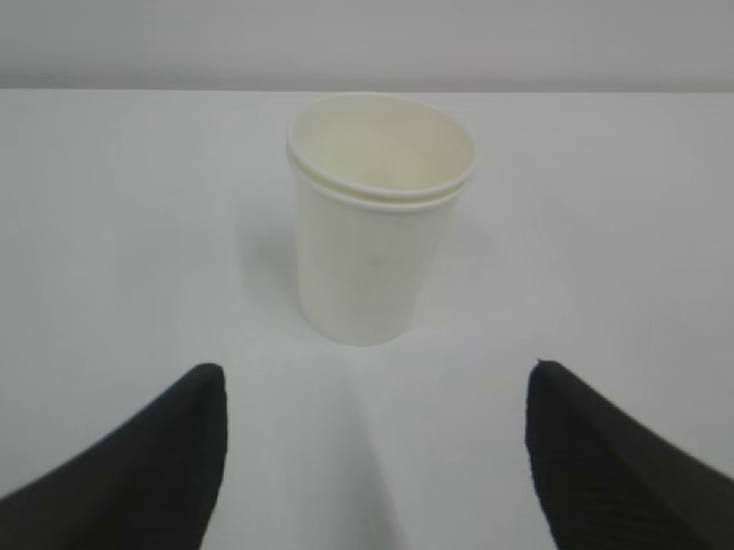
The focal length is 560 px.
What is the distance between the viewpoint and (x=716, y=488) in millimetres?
72

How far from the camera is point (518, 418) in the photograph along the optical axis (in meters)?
0.231

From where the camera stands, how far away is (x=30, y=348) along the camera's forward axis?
227 mm

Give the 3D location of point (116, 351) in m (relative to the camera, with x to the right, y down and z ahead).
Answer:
(-0.102, 0.039, 0.232)

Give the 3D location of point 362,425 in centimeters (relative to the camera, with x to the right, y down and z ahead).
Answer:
(-0.2, 6.6, 21.9)

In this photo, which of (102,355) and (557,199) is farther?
(557,199)

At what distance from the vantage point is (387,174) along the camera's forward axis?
25.0 cm

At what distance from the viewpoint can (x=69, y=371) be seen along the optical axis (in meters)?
0.221

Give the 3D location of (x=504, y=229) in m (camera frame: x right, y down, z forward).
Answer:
(0.081, -0.016, 0.333)

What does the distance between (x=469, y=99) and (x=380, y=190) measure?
0.315 meters

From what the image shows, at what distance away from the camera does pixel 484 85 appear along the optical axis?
1.638ft

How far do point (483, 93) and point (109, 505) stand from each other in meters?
0.472

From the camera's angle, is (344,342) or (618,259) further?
(618,259)

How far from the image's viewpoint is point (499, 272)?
302 mm

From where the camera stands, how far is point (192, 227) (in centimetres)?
29.8

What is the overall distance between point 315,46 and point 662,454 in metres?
0.417

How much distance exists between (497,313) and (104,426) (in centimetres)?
17.7

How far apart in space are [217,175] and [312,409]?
17.2cm

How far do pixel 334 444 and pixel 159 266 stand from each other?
0.410ft

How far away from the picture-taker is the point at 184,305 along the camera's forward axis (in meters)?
0.256

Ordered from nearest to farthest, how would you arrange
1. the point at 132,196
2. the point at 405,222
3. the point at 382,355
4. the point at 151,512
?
1. the point at 151,512
2. the point at 405,222
3. the point at 382,355
4. the point at 132,196

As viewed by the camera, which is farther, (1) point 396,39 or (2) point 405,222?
(1) point 396,39

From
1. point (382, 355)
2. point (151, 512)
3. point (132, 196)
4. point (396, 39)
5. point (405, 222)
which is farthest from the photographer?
point (396, 39)
